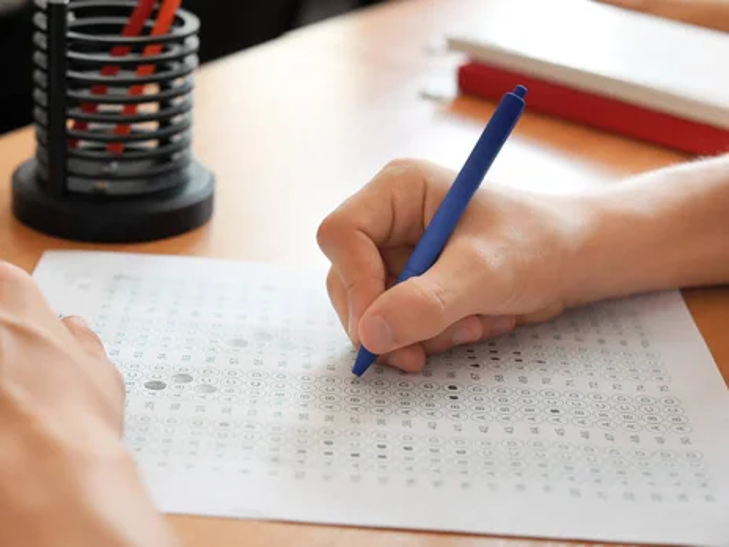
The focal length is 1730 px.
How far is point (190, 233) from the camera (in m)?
0.796
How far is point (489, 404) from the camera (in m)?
0.668
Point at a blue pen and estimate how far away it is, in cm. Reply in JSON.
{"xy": [459, 195], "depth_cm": 69.6}
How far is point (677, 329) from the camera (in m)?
0.733
